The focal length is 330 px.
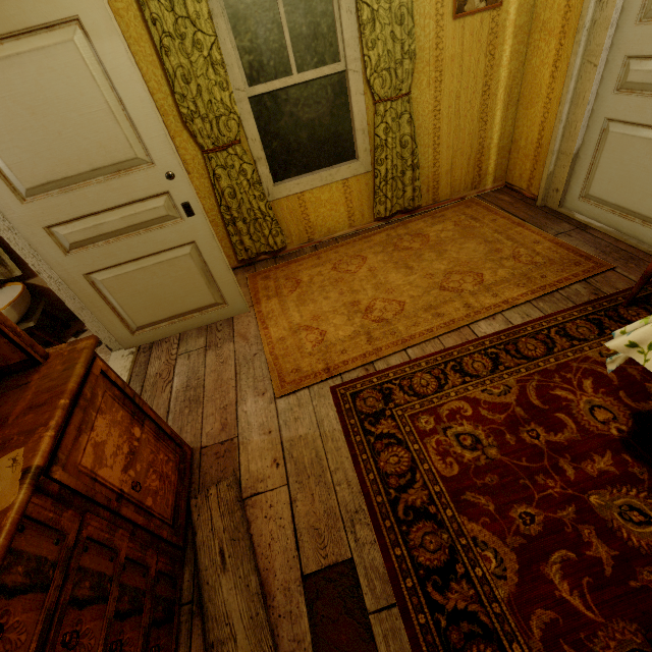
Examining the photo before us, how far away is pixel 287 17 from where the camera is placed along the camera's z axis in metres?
2.45

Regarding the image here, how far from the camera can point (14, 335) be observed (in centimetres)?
122

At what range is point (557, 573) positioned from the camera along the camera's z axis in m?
1.26

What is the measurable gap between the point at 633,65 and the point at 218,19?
9.42ft

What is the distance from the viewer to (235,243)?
10.6 feet

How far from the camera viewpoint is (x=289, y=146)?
2990mm

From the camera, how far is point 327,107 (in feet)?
9.42

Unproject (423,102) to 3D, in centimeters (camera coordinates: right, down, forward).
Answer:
(88, -202, 294)

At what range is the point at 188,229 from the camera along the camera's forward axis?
231cm

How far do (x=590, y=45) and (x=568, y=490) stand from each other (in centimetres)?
305

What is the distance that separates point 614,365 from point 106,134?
278cm

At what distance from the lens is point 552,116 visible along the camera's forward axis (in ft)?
9.33

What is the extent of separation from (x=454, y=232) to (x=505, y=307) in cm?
114

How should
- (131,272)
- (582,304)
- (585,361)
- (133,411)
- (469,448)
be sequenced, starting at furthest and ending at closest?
1. (131,272)
2. (582,304)
3. (585,361)
4. (469,448)
5. (133,411)

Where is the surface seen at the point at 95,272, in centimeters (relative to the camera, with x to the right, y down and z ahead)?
(-167, -39, 236)

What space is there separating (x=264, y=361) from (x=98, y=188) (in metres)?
1.52

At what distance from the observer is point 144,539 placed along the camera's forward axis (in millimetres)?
1337

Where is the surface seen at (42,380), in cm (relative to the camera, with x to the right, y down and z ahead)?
(-107, 20, 122)

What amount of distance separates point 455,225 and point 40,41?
125 inches

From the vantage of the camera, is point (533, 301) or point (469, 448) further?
point (533, 301)

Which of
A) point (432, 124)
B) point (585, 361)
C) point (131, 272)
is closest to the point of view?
point (585, 361)

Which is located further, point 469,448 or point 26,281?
point 26,281
